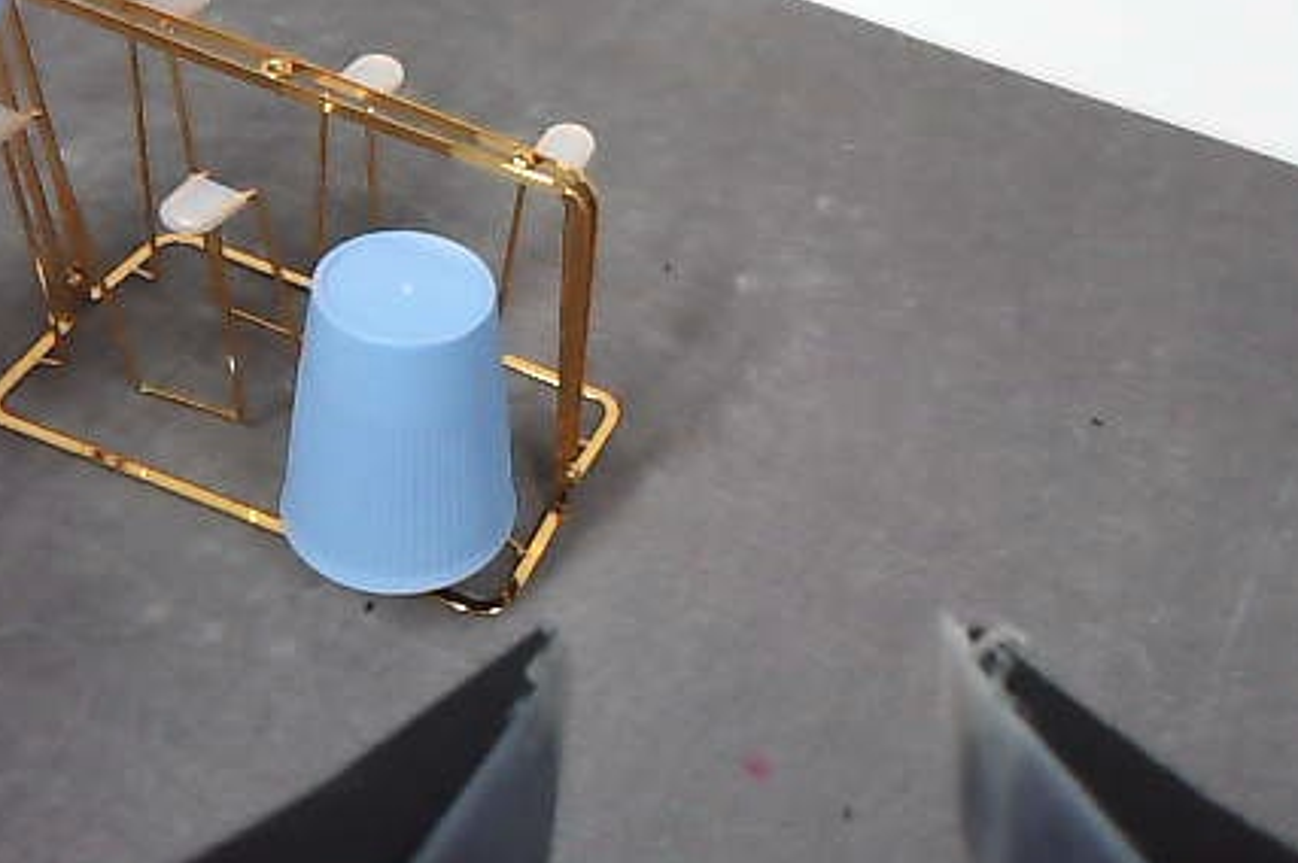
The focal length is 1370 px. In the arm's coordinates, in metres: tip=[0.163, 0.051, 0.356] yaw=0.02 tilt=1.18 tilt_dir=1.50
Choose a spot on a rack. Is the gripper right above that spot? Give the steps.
Rack: pixel (302, 68)
Spot straight below the gripper: below the image
Offset right in the image: about -0.126 m
Offset up in the image: about 0.330 m
Image right, in the arm's axes = (cos(yaw), sin(yaw)) = (cos(0.02), sin(0.02)) = (1.000, 0.020)
Image up, in the arm's axes = (-sin(yaw), cos(yaw)) = (-0.020, 1.000)
Move = offset right * image right + offset up * image up = -0.126 * (1.000, 0.020) + 0.330 * (-0.020, 1.000) = (-0.133, 0.327) m
Target = tip + move = (0.163, 0.051) + (-0.133, 0.327) = (0.030, 0.378) m
Length of the move = sqrt((-0.133)^2 + 0.327^2) = 0.353 m
Lined up (within 0.02 m)? 0.353 >= 0.02, so no
